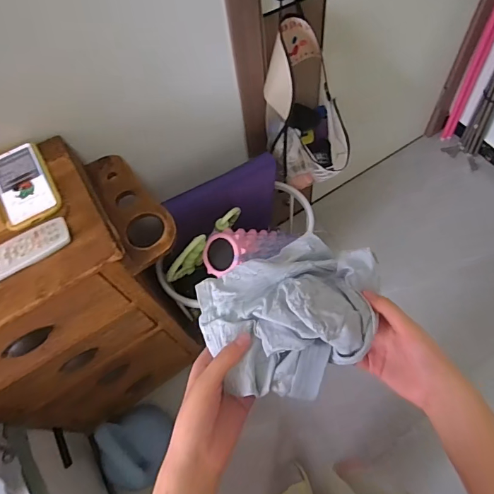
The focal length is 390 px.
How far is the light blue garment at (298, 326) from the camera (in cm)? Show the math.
Endpoints: (198, 318), (378, 319)
True size ≈ 17.2 cm
Size in the image = sqrt((378 - 198)^2 + (319 - 318)^2) = 180 px
Distance from the camera = focal length * true size / size in the image = 390 * 17.2 / 180 = 37.3 cm
